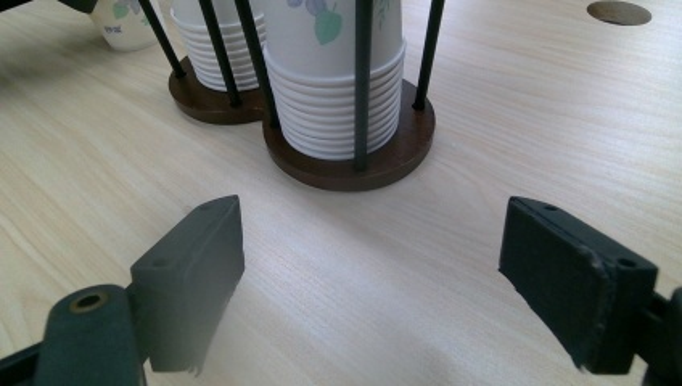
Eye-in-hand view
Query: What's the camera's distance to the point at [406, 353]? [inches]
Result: ~5.6 inches.
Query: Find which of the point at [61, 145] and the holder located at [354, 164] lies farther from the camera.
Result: The point at [61, 145].
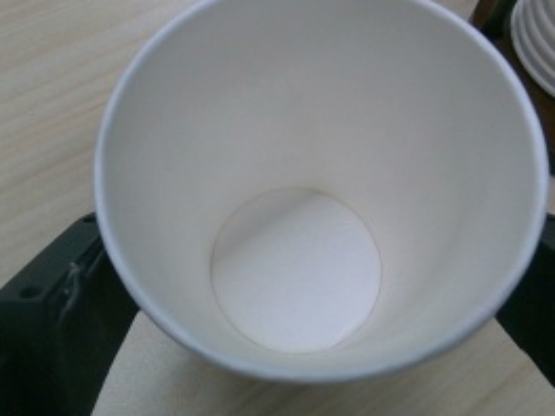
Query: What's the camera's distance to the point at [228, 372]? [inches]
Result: ~5.3 inches.
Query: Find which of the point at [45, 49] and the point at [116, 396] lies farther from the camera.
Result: The point at [45, 49].
